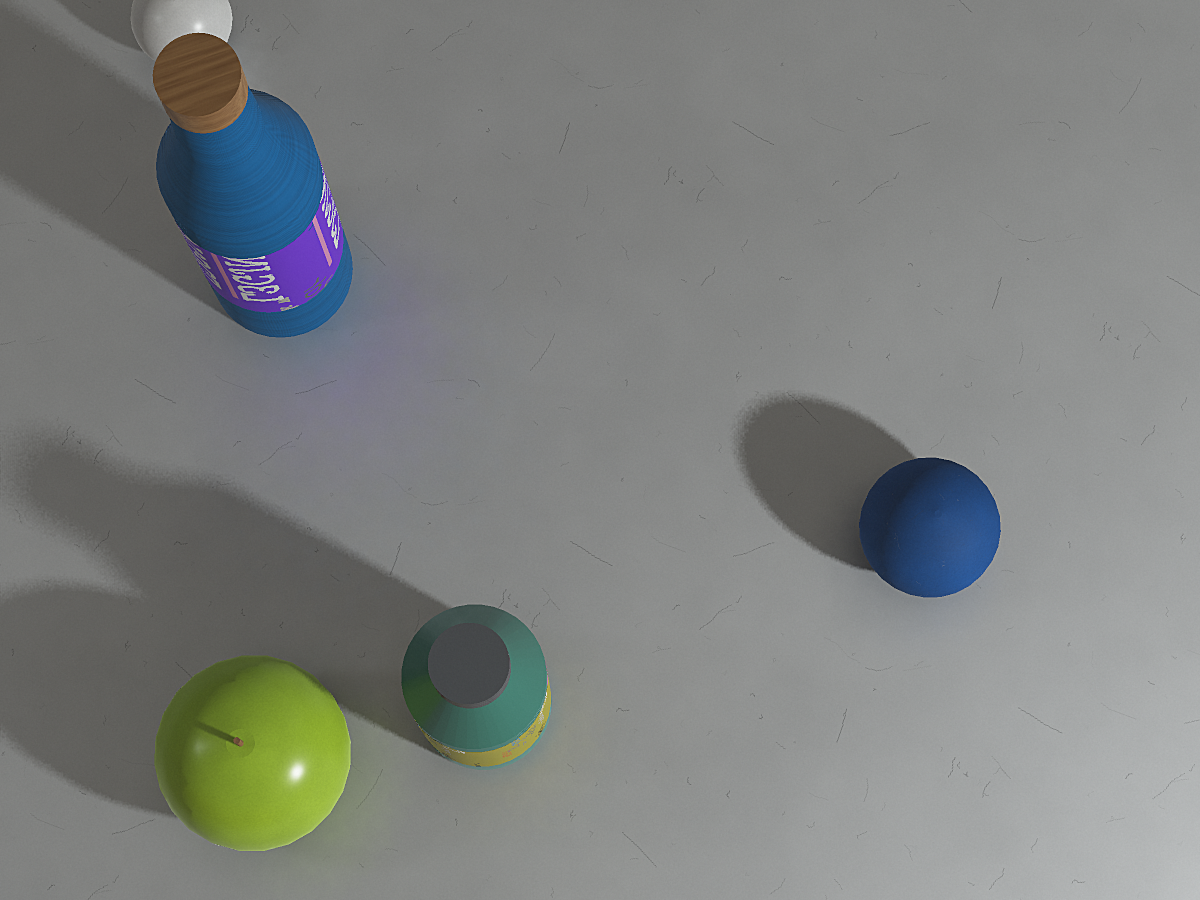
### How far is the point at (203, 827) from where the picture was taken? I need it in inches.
39.1 inches.

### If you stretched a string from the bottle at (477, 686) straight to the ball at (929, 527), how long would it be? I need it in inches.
7.8 inches.

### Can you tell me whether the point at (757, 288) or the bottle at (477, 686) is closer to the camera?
The bottle at (477, 686).

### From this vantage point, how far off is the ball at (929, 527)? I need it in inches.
39.9 inches.

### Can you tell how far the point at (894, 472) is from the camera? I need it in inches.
40.7 inches.

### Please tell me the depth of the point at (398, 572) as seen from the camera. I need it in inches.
42.0 inches.

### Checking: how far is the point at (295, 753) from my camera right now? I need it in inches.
38.8 inches.

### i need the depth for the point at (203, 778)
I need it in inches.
38.7 inches.

